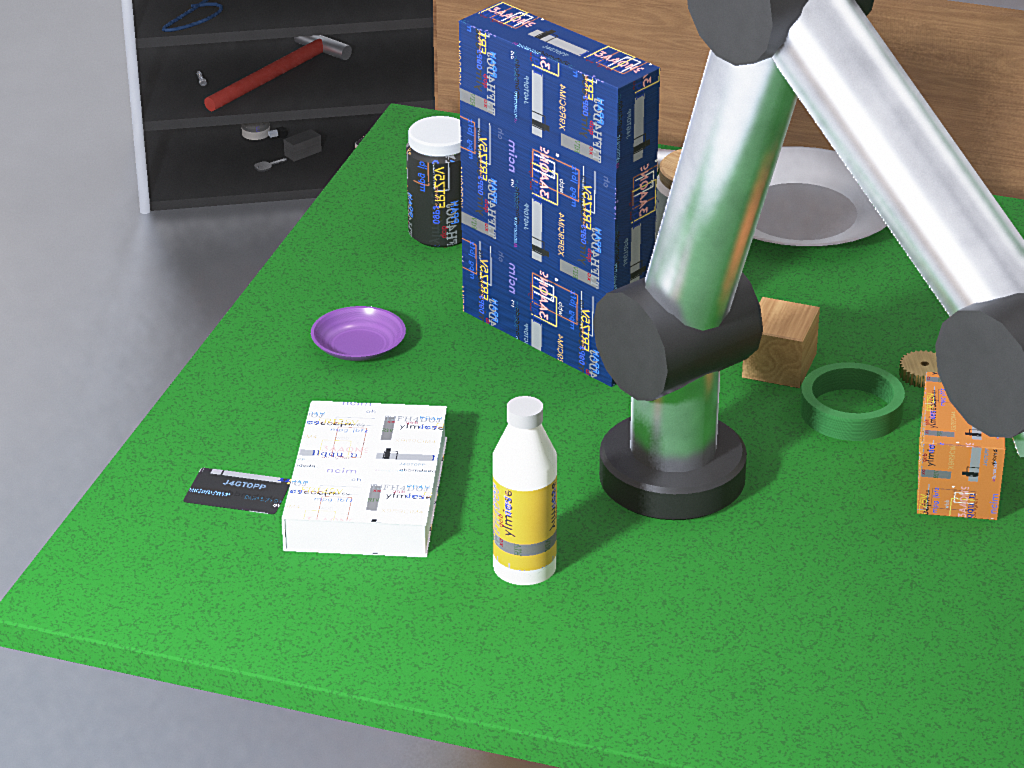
Along the viewing direction, how far away is the bottle at (524,497) (meters)?
=> I'd say 2.26 m.
Estimate the real-world distance between the bottle at (524,497) and the card at (237,490). [meters]
=> approx 0.30 m
Estimate the distance that separates the gear at (917,367) and the block at (784,343). [meters]
=> 0.13 m
